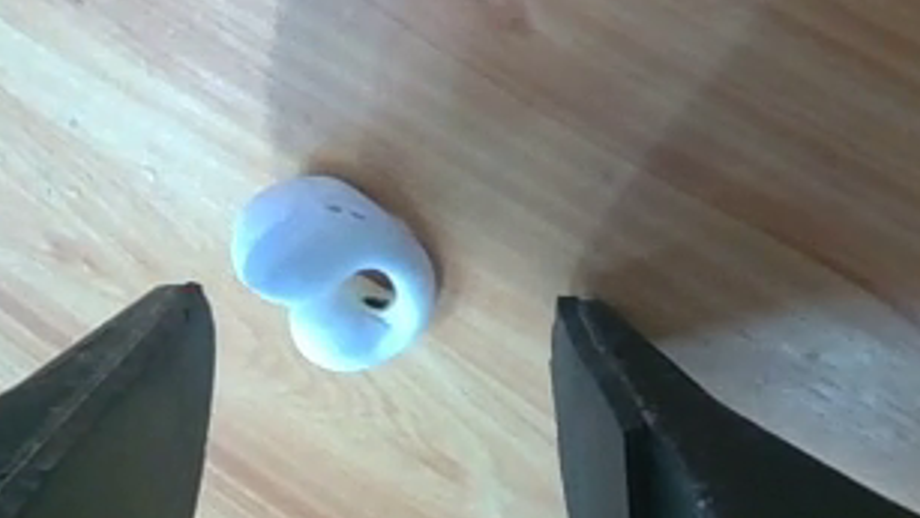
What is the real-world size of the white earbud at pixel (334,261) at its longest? 0.026m
